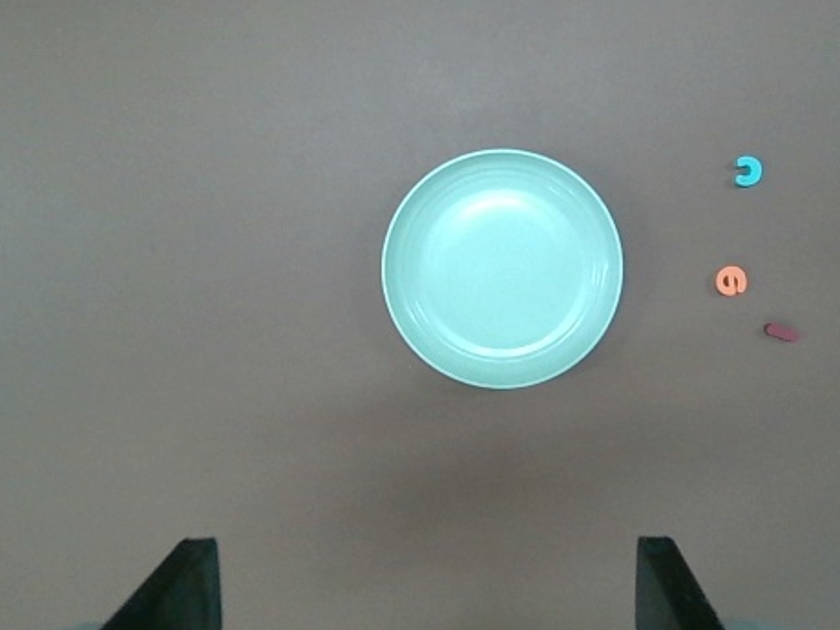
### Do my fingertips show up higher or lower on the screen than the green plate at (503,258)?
lower

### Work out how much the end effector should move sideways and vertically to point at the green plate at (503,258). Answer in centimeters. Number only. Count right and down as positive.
(3.3, -4.7)

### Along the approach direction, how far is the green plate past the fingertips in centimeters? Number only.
44.1

